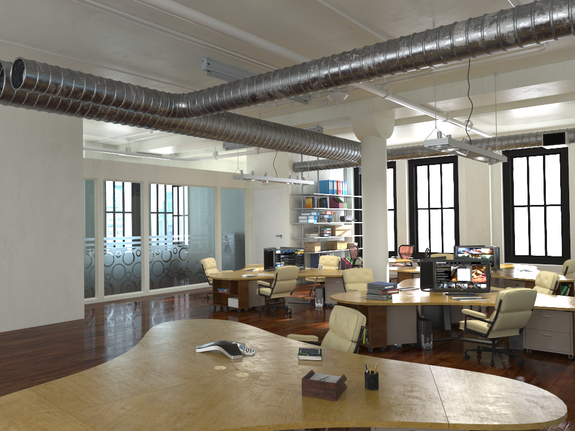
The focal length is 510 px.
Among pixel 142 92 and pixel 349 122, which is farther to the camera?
pixel 349 122

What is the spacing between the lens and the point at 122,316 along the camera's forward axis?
996 cm

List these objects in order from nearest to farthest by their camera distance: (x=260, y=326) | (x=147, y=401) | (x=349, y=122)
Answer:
(x=147, y=401) < (x=260, y=326) < (x=349, y=122)

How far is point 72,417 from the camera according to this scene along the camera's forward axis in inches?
112

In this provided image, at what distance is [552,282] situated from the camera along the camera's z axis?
933cm

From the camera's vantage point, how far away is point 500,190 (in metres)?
16.3

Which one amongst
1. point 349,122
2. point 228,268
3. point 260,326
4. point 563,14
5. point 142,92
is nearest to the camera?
point 563,14

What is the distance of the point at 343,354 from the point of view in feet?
15.0

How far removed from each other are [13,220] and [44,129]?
6.06 ft

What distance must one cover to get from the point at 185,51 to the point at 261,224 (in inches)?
377

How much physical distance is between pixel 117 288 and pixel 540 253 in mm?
17503

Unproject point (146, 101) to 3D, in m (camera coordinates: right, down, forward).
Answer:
(-1.81, -1.49, 6.37)

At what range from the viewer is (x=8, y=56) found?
6.93 m

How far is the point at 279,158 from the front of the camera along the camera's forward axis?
16.1 metres

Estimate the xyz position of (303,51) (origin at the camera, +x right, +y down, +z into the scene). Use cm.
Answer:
(21, -244, 772)

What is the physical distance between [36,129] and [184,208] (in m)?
5.91

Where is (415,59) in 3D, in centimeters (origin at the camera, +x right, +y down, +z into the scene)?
(119, -148, 515)

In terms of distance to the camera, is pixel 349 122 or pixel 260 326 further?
pixel 349 122

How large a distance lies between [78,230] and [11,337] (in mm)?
2519

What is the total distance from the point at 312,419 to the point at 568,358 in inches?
235

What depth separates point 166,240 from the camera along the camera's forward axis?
1370cm

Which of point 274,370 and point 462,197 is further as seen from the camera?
point 462,197

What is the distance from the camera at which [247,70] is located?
8.46 meters
